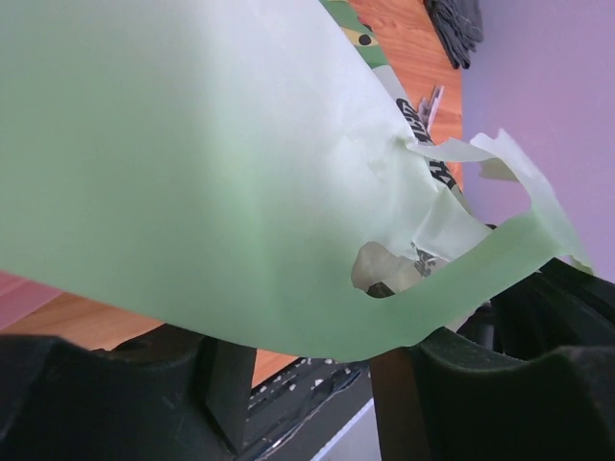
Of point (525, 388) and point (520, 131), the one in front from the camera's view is point (525, 388).
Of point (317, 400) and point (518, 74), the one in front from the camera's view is point (317, 400).
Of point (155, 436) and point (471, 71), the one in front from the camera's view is point (155, 436).
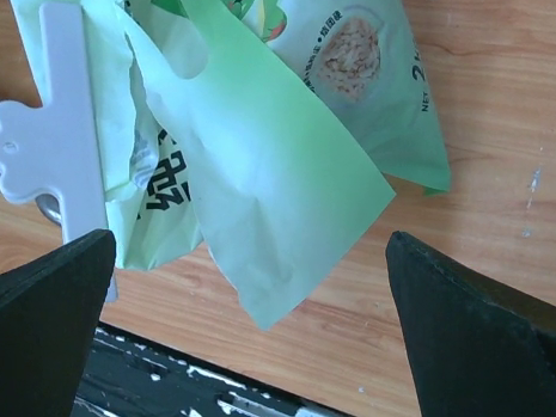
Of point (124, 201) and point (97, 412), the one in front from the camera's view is point (124, 201).
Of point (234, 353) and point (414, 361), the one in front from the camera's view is point (414, 361).
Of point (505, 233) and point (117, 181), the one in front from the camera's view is point (117, 181).
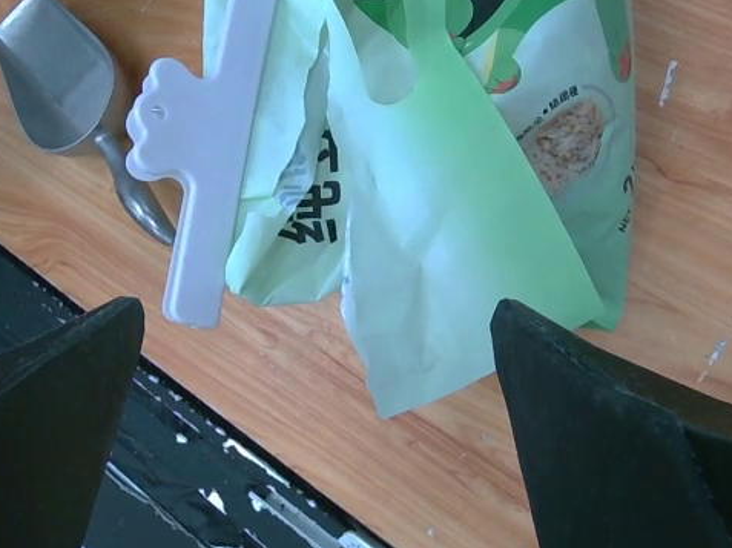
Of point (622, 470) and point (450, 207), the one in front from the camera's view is point (622, 470).
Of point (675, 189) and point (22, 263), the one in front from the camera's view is point (675, 189).
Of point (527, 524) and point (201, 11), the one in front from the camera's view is point (527, 524).
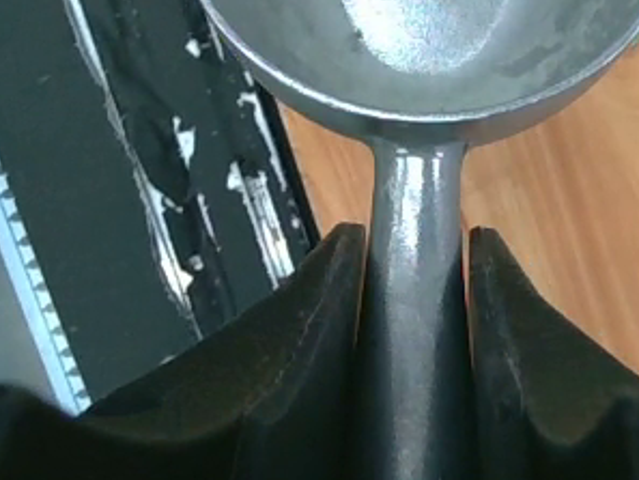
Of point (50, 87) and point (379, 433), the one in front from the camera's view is point (379, 433).
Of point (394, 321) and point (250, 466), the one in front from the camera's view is point (250, 466).
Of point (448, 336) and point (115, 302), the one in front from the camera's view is point (448, 336).
